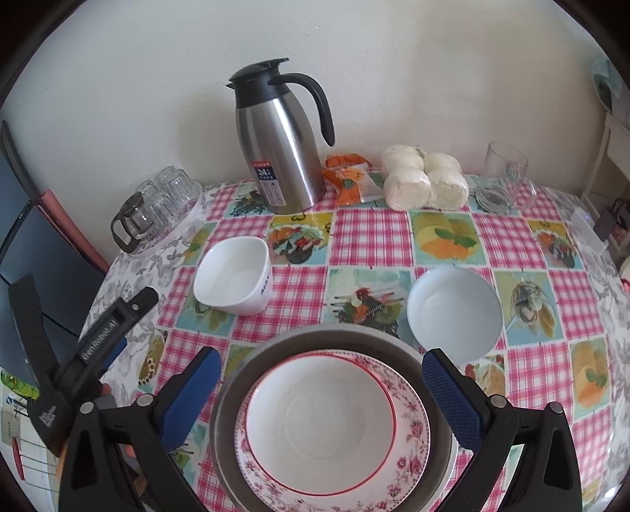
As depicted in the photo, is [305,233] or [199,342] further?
[305,233]

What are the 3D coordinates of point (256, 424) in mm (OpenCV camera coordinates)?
(-51, 120, 167)

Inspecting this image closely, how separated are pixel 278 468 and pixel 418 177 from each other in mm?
399

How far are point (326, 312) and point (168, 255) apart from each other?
14.80 inches

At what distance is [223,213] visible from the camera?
1.578 ft

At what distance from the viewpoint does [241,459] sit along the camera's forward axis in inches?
6.85

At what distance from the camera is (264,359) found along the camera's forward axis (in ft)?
0.740

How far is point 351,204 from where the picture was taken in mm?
414

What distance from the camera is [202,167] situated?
552mm

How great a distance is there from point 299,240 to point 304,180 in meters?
0.107

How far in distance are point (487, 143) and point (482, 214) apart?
0.197 meters

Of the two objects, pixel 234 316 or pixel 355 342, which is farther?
pixel 234 316

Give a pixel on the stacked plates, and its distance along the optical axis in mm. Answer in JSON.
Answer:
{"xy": [335, 425], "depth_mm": 206}

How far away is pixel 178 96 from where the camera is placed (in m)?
0.374

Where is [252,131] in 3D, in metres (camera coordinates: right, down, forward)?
(-0.102, -0.224, 0.312)

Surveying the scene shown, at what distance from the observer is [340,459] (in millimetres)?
183

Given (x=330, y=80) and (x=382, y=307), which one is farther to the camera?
(x=330, y=80)

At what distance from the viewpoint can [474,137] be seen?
1.234ft
